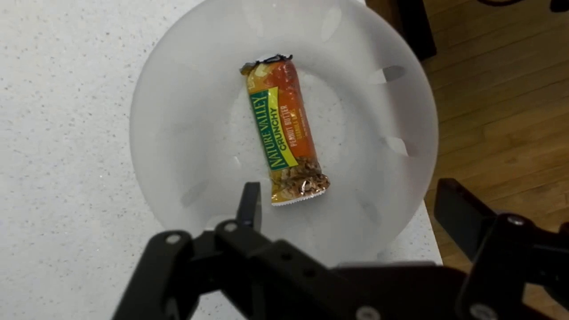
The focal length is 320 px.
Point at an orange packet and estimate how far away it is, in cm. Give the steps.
Position in the image: (301, 182)
Endpoints: (263, 60), (302, 199)
Apparent size = sqrt((302 - 263)^2 + (199 - 60)^2) = 144 px
Actual size ≈ 11.8 cm
Distance from the camera = focal length * actual size / apparent size = 320 * 11.8 / 144 = 26.2 cm
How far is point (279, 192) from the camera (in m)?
0.274
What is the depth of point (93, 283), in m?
0.354
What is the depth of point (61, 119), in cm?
30.6
